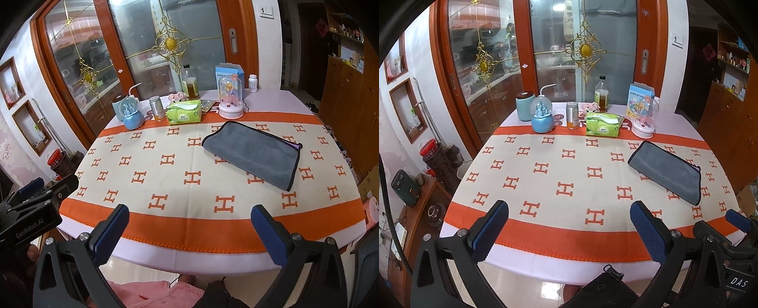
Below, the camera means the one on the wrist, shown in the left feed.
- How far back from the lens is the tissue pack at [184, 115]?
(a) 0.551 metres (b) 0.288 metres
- (a)
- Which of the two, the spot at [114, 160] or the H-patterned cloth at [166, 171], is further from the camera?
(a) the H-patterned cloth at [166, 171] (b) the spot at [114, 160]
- (b)
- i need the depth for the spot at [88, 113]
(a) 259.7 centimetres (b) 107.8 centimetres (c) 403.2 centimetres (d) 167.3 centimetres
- (b)
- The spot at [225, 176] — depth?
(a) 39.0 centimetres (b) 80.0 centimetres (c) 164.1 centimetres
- (a)
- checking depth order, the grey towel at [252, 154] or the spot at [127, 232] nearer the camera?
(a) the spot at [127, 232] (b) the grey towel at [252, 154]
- (a)
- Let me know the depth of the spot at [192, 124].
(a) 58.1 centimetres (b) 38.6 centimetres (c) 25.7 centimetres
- (a)
